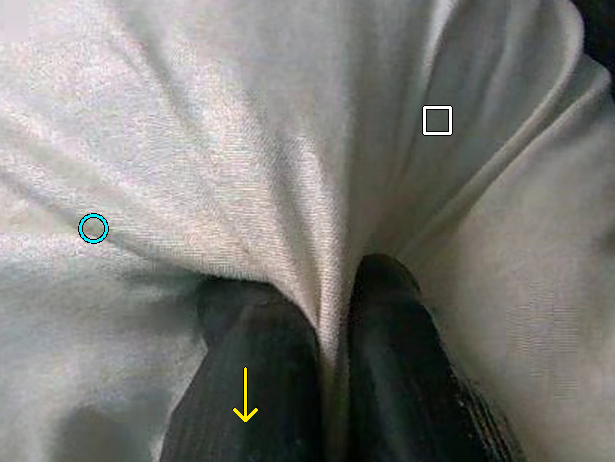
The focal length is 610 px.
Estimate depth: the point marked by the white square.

11.3 centimetres

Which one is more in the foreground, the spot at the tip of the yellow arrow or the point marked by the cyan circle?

the spot at the tip of the yellow arrow

